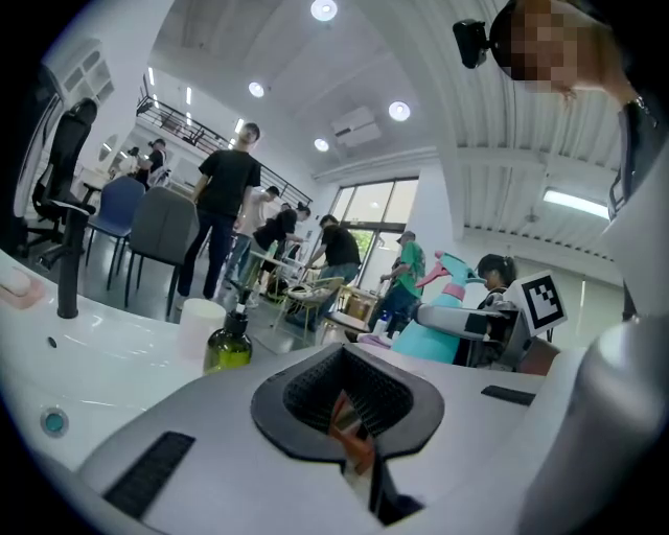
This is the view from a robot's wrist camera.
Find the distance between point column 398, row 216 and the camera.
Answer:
4.04 m
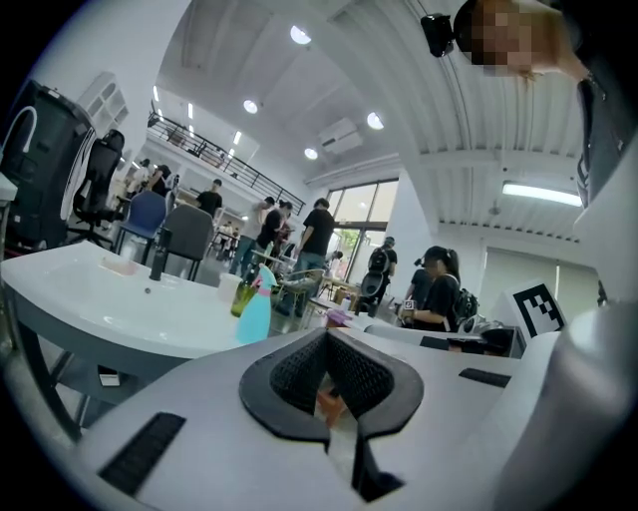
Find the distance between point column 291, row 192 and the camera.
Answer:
6.40 m
